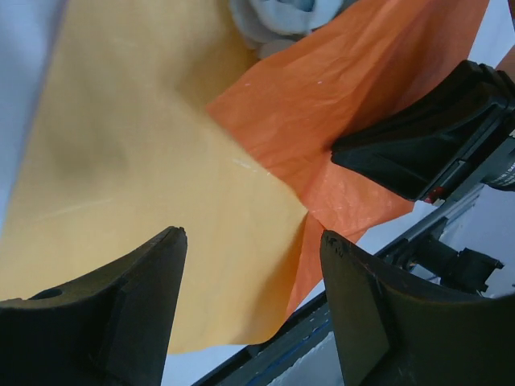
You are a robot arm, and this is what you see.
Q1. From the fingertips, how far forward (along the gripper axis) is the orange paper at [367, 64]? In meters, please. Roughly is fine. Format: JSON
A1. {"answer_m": 0.13}

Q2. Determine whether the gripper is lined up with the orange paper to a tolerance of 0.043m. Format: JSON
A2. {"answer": false}

